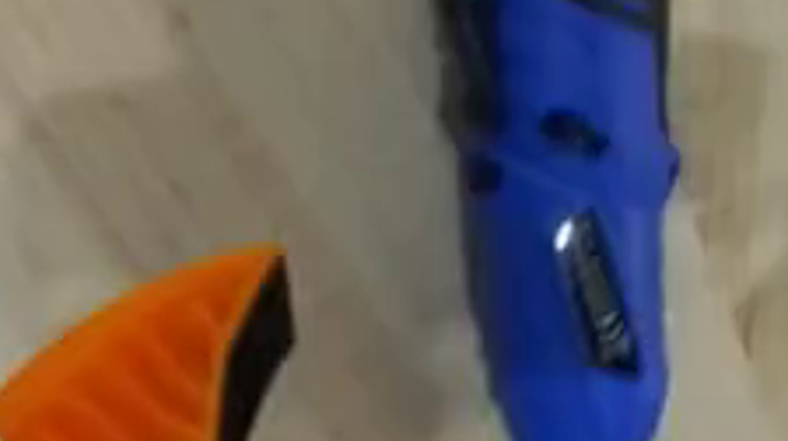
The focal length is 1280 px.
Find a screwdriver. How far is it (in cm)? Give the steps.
Pixel: (565, 166)
Edges: (449, 126), (666, 112)
Span in the image = √((666 - 449)² + (126 - 112)²) = 217 px
Actual span ≈ 5.1 cm
Depth = focal length × actual span / span in the image = 1280 × 5.1 / 217 = 30.1 cm
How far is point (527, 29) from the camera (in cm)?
28.0
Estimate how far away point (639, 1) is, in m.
0.281
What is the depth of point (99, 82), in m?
0.289
